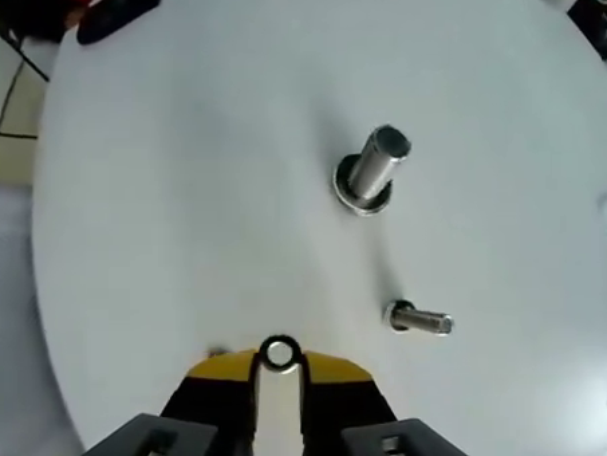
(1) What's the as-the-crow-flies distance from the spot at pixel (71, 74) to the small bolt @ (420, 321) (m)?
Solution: The distance is about 0.38m.
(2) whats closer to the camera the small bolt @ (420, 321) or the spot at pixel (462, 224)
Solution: The small bolt @ (420, 321), it seems.
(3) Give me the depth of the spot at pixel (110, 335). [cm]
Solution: Somewhere near 15cm.
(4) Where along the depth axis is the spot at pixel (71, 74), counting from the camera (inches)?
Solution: Its depth is about 8in.
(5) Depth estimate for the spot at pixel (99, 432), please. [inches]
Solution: It's roughly 5in from the lens.
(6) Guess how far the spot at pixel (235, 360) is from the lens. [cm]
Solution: The depth is 9cm.
